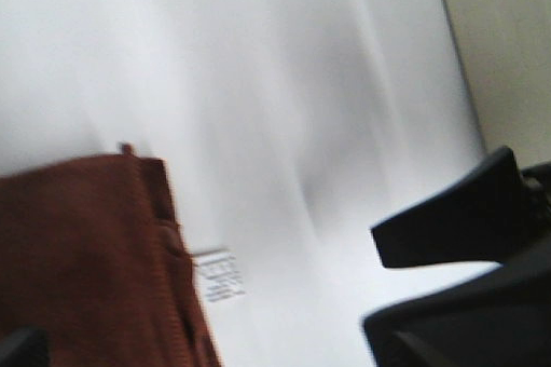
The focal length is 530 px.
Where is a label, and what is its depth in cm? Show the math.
Pixel: (217, 274)
Edges: (211, 252), (223, 299)
Size in the image = √((223 − 211)² + (299 − 252)²) = 49 px
Actual size ≈ 2.5 cm
Depth = focal length × actual size / size in the image = 530 × 2.5 / 49 = 27.0 cm
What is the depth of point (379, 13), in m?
0.356
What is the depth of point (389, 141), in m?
0.354
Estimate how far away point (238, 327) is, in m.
0.279
